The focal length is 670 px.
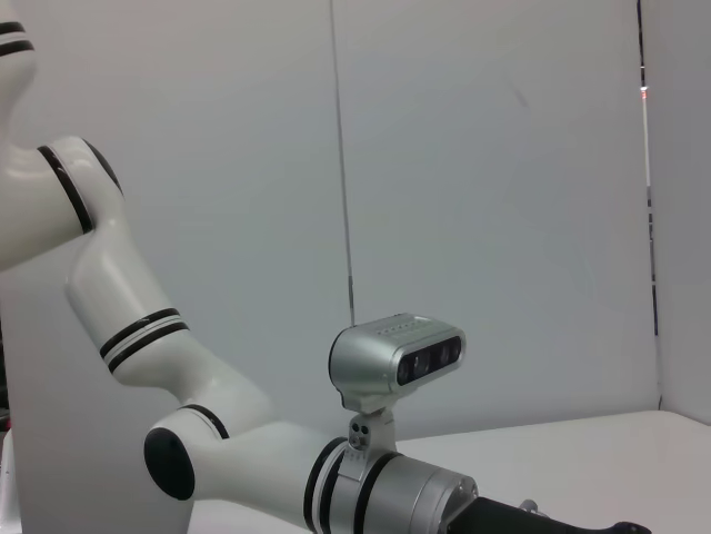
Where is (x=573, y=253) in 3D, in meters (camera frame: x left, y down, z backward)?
(-0.284, -0.021, -0.910)

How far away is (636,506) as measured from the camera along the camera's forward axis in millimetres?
625

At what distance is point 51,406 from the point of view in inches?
31.99

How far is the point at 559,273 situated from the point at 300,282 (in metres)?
0.348

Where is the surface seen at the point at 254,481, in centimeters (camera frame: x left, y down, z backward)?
(6.7, 13.2, -42.1)

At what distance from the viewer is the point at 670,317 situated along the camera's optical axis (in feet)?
2.962

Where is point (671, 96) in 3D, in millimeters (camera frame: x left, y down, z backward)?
(-390, -218, -859)

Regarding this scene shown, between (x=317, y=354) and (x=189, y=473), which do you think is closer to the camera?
(x=189, y=473)

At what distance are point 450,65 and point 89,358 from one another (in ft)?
1.899

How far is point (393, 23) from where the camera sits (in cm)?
85.8

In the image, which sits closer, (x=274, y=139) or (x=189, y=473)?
(x=189, y=473)

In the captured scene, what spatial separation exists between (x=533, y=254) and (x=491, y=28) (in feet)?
0.981

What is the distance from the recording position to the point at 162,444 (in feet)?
1.462

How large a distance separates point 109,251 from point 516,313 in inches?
22.84

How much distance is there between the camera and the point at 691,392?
87.5cm

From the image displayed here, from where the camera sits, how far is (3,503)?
80.5 cm

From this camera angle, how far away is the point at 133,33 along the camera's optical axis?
81.4 centimetres

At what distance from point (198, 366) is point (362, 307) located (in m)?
0.423

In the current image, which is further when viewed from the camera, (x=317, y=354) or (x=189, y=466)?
(x=317, y=354)

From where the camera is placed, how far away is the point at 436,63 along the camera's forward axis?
86.9 cm

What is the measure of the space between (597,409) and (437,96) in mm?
476
